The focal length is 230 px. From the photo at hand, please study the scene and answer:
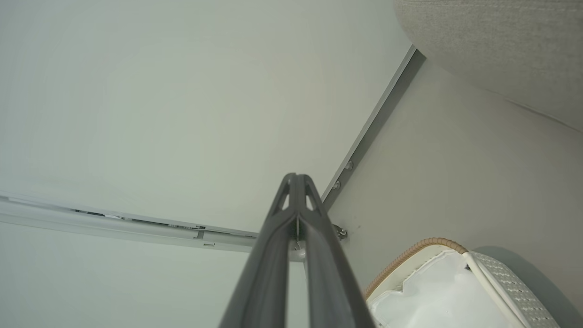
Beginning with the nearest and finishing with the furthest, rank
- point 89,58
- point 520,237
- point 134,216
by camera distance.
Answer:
point 520,237 < point 89,58 < point 134,216

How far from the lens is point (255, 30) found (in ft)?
1.827

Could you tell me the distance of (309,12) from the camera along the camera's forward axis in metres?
0.550

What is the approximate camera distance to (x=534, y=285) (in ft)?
1.125

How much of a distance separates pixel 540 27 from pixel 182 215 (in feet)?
3.171

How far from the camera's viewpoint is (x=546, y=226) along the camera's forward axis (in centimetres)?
34.8

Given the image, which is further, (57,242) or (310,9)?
(57,242)

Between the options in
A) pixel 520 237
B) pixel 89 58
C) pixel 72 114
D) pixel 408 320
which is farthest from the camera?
pixel 72 114

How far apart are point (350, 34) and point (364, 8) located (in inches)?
2.55

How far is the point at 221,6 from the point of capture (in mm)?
520

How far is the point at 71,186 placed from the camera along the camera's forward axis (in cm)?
69.9

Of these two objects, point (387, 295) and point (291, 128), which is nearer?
point (387, 295)

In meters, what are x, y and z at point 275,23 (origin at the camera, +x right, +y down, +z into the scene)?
(-0.039, -0.344, 0.554)

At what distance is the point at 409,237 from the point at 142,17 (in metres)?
0.836

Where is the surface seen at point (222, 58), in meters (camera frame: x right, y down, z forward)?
(-0.176, -0.271, 0.583)

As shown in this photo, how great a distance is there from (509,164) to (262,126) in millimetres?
583

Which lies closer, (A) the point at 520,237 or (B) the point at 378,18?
(A) the point at 520,237

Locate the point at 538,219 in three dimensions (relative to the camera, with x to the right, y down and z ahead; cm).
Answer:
(40.3, 9.0, 36.1)

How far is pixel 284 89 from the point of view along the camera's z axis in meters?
0.649

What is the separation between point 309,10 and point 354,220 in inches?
25.49

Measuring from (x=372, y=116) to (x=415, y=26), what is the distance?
43.8cm

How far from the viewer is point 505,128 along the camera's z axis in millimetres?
436

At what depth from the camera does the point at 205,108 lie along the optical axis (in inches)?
25.58
